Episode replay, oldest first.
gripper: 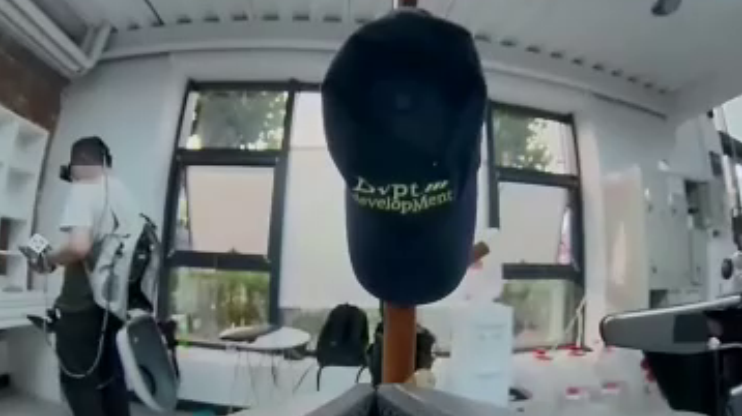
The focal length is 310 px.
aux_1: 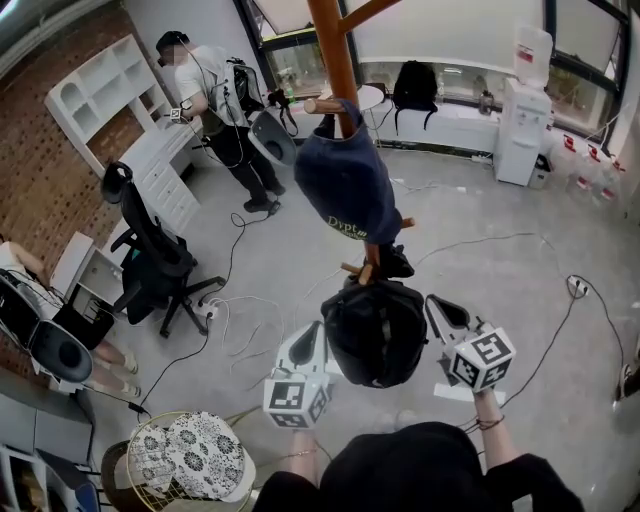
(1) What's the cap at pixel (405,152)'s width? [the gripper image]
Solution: about 4.9 inches
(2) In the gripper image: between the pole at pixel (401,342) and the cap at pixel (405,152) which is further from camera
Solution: the pole
